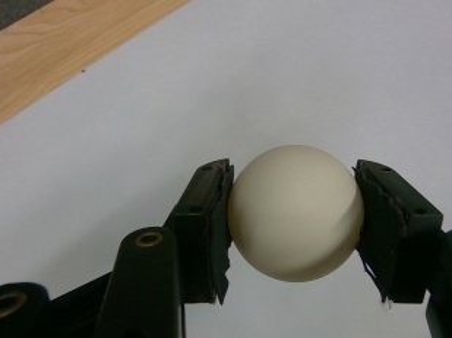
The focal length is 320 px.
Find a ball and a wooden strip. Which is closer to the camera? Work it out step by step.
Ball: pixel (294, 208), depth ≈ 7.5 cm
Wooden strip: pixel (12, 69), depth ≈ 27.5 cm
Compare the depths: 7.5 < 27.5
Closer: ball
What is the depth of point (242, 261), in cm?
22.3
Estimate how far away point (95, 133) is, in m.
0.242
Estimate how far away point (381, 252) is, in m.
0.072
